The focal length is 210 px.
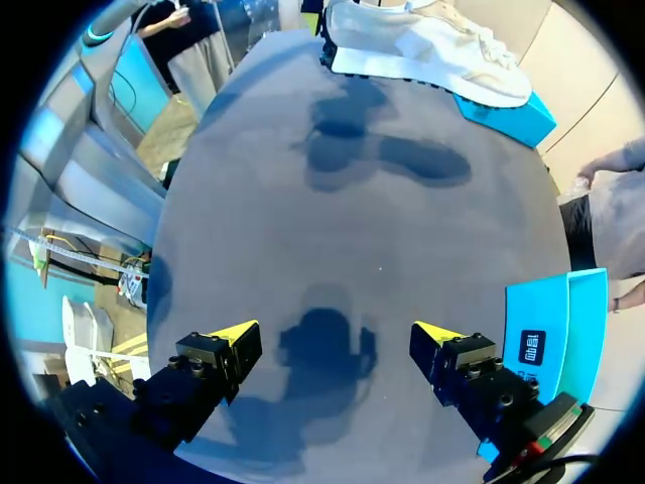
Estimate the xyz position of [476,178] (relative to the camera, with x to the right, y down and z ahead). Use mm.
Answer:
(276, -137, 337)

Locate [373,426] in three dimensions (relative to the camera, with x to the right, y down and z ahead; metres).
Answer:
(0.055, 0.266, 0.231)

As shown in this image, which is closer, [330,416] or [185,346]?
[185,346]

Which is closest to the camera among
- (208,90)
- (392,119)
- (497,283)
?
(497,283)

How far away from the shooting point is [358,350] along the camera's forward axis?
0.26 m

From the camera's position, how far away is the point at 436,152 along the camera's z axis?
1.138 ft

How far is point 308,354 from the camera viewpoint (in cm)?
25.9

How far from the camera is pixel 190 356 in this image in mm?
63

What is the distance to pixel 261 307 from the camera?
10.73 inches

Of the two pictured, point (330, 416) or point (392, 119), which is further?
point (392, 119)

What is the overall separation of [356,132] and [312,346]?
1.192 ft

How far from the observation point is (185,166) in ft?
1.07

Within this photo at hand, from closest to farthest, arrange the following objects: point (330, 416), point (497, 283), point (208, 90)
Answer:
point (330, 416) < point (497, 283) < point (208, 90)

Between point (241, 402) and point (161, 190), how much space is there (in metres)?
0.75

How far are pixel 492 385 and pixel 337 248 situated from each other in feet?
0.86

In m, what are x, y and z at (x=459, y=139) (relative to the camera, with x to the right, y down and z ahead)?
(0.267, -0.236, 0.362)

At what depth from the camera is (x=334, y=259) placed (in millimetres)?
292

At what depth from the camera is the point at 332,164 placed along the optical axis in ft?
1.08

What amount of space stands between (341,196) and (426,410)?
0.37 meters

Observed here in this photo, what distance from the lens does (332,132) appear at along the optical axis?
0.35 m

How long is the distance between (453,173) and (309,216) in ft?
0.90

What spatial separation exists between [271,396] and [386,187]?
1.200 ft
